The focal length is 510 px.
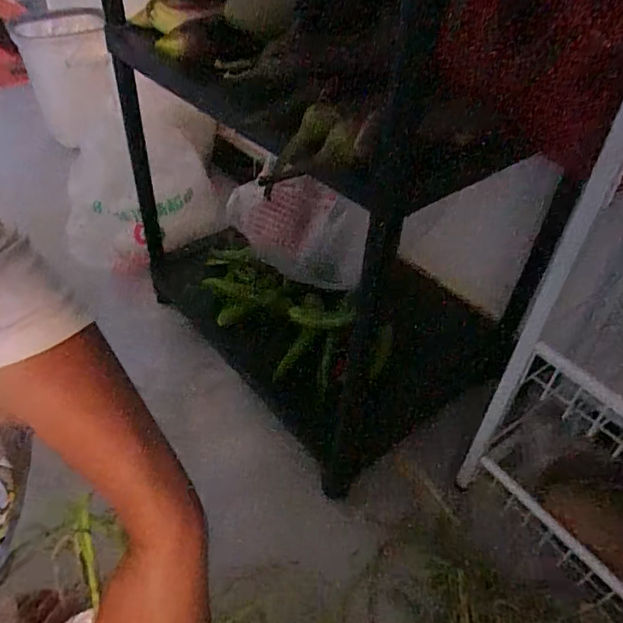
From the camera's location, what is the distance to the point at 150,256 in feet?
2.952

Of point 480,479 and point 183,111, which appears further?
point 183,111

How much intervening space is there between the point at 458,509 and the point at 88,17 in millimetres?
1460

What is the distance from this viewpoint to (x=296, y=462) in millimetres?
733

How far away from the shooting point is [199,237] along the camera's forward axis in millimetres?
872

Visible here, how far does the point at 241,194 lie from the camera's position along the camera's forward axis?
795 millimetres

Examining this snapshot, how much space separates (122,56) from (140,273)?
0.420 metres

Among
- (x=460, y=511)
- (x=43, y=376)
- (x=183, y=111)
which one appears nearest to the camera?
(x=43, y=376)

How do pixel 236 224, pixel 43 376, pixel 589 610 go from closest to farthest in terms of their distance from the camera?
1. pixel 43 376
2. pixel 589 610
3. pixel 236 224

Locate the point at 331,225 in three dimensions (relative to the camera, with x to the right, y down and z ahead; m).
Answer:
(0.027, -0.121, 0.713)

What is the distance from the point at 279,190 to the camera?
72.6cm

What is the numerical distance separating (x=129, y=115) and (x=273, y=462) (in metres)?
0.522

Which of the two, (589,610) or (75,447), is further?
(589,610)

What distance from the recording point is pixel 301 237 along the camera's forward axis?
29.55 inches

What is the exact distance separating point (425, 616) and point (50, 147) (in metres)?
1.600

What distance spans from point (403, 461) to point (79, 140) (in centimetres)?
116.0

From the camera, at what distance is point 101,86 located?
109.6 cm

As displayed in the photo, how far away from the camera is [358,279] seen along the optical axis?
0.749 m

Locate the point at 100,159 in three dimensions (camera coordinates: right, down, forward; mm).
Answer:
(-558, -401, 1308)

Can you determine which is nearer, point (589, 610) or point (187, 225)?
point (589, 610)

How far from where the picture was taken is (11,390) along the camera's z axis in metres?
0.273

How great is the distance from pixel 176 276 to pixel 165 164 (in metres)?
0.273

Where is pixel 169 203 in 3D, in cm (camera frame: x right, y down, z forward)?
(-25.2, -19.0, 88.4)
